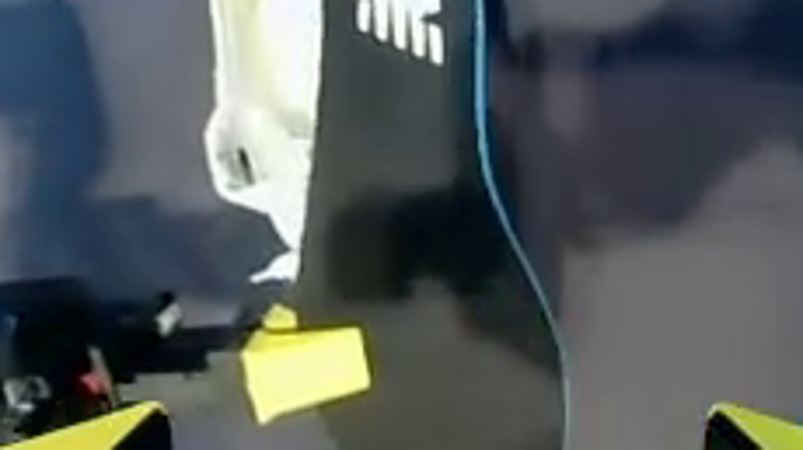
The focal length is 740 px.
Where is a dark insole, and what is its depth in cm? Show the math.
Position in the image: (413, 259)
Edges: (305, 256), (510, 213)
Size in the image = √((510 - 305)² + (256 - 213)²) = 209 px
True size ≈ 7.0 cm
Depth = focal length · true size / size in the image = 740 · 7.0 / 209 = 24.8 cm
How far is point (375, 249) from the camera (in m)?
0.243
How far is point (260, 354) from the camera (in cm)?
22.5
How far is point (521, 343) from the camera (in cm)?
23.7
